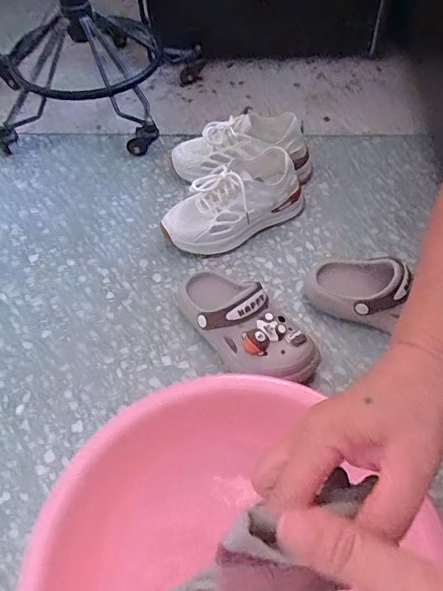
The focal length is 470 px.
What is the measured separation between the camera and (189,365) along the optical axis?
0.597 metres

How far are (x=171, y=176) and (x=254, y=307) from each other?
379 millimetres

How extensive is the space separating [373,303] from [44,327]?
0.436 meters

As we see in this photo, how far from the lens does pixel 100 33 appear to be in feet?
2.902

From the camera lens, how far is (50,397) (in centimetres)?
57.8

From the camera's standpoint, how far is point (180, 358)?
605 mm

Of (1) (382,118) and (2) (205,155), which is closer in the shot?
(2) (205,155)

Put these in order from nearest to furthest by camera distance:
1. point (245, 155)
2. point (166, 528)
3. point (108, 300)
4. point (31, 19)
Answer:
point (166, 528) → point (108, 300) → point (245, 155) → point (31, 19)

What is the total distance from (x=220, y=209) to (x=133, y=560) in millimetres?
461

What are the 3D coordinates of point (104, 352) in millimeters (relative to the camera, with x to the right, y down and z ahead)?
(-154, 75, 616)

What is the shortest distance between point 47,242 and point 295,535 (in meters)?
0.671

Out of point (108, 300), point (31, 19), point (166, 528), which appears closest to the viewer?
point (166, 528)

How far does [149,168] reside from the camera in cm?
84.3

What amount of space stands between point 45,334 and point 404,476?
0.529 metres

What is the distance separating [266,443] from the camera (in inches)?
18.63

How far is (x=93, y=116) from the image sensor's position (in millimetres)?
905

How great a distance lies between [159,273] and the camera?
0.690 m

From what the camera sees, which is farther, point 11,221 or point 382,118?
point 382,118

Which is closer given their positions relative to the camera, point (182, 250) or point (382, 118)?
point (182, 250)

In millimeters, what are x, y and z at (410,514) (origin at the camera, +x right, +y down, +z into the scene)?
(84, 98, 208)

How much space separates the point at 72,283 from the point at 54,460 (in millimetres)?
262

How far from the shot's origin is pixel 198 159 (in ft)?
2.534

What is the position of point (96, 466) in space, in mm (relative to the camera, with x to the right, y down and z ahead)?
(-116, 159, 433)
